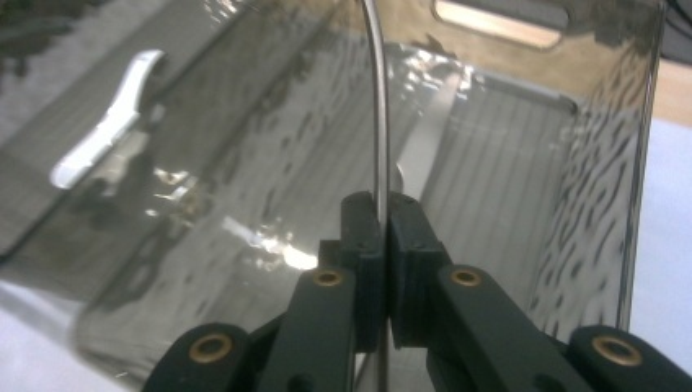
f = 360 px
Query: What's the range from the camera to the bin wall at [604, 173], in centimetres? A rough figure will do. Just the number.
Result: 16
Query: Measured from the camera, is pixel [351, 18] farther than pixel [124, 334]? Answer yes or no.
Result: Yes
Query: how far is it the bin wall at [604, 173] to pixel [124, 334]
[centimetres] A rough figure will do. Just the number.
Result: 25
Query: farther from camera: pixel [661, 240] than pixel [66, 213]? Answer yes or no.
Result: Yes
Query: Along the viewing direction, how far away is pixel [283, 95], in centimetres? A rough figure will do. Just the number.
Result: 25
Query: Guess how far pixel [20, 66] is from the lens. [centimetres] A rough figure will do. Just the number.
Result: 23
